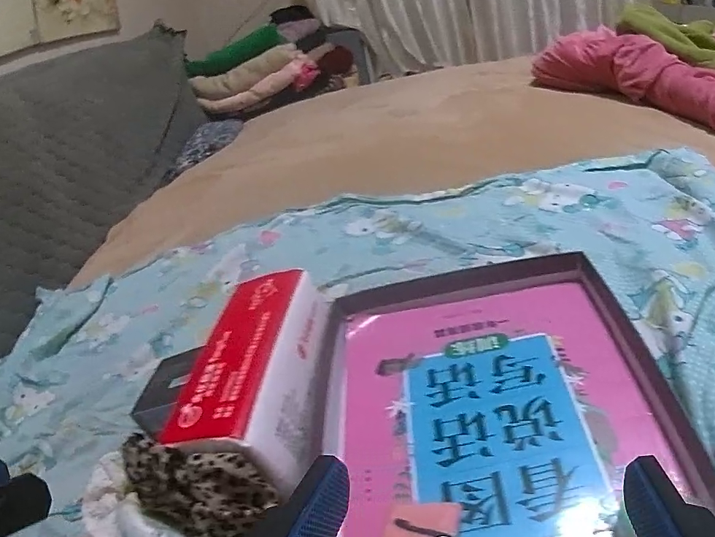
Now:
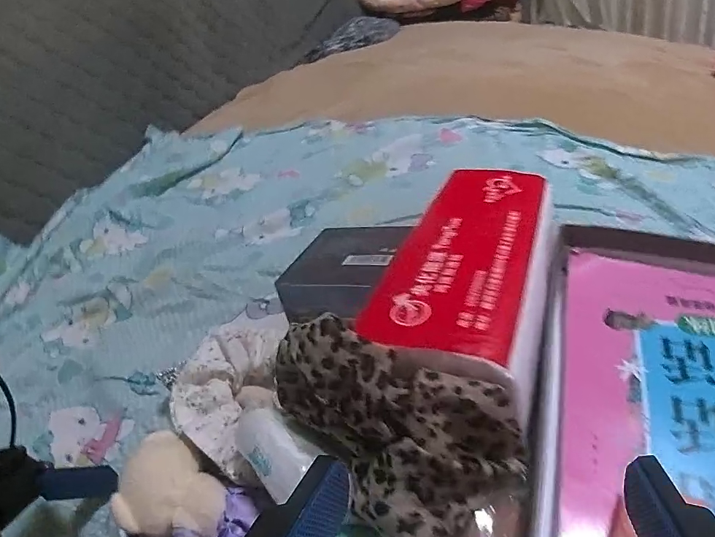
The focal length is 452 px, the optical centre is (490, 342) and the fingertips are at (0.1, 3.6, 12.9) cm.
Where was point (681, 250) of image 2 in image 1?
[444, 284]
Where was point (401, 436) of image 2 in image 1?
[194, 502]
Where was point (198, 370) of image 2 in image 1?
[93, 491]
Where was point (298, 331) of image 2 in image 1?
[123, 448]
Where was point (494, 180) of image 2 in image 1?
[260, 287]
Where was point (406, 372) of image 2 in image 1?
[185, 458]
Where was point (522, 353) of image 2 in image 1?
[266, 424]
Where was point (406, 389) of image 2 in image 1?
[186, 470]
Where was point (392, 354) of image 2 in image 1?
[170, 450]
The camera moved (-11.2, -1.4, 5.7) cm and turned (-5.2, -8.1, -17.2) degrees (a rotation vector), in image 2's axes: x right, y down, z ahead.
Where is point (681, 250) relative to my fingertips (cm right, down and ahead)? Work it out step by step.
In image 1: (444, 284)
Lens distortion: too large to triangulate
Estimated depth ≈ 32.4 cm
Right of the camera ≈ 14.8 cm
Down from the camera ≈ -7.2 cm
Offset = (right, down, depth) − fingertips = (14.8, -7.2, 32.4) − (0.1, 3.6, 12.9) = (14.7, -10.8, 19.5) cm
Would the fingertips close on that exact spot? no
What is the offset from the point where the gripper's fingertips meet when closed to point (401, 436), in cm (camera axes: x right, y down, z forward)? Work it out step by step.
In image 1: (194, 502)
Lens distortion: too large to triangulate
Estimated depth ≈ 16.3 cm
Right of the camera = (x − centre x) × depth ÷ focal length = (401 − 490) × 16.3 ÷ 452 = -3.2 cm
Down from the camera = (y − centre y) × depth ÷ focal length = (436 − 342) × 16.3 ÷ 452 = 3.4 cm
Offset = (right, down, depth) − fingertips = (-3.2, 3.4, 16.3) − (0.1, 3.6, 12.9) = (-3.3, -0.2, 3.4) cm
Would the fingertips close on that exact spot? no
